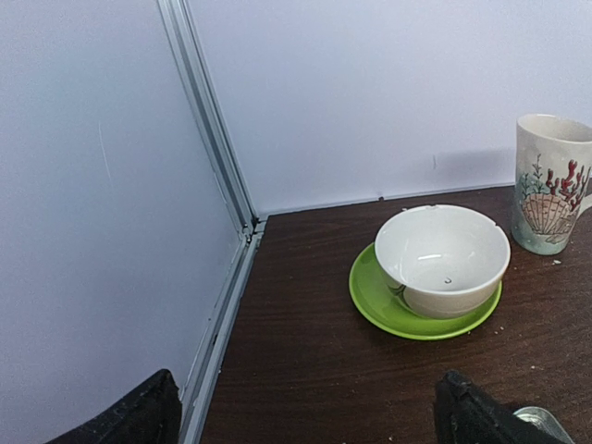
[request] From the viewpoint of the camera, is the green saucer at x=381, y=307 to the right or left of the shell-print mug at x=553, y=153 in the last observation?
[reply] left
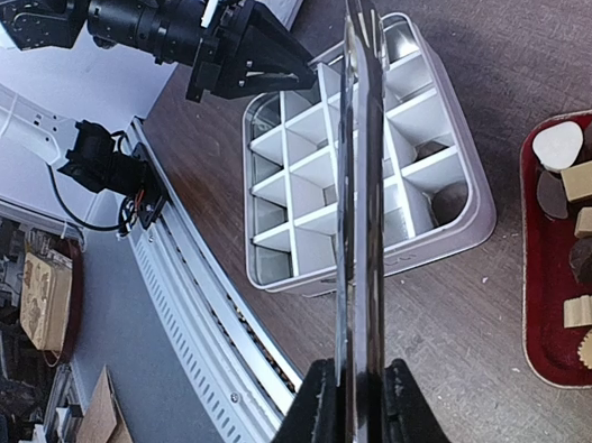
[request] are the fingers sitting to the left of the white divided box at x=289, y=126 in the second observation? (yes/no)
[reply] no
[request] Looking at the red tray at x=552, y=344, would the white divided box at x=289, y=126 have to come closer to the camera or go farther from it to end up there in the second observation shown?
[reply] closer
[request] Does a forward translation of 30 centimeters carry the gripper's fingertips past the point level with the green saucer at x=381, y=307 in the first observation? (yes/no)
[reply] yes
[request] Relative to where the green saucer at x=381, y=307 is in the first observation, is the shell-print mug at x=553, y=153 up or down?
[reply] up
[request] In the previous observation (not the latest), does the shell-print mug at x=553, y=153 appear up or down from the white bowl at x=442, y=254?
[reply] up
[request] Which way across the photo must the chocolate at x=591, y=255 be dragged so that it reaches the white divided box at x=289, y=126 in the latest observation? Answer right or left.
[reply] left
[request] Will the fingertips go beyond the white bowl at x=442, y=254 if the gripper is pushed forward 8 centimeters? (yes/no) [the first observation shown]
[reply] no
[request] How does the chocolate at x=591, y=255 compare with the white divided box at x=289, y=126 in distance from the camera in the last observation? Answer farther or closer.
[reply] closer
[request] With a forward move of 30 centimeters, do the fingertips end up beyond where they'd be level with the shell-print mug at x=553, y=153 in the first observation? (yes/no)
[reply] yes
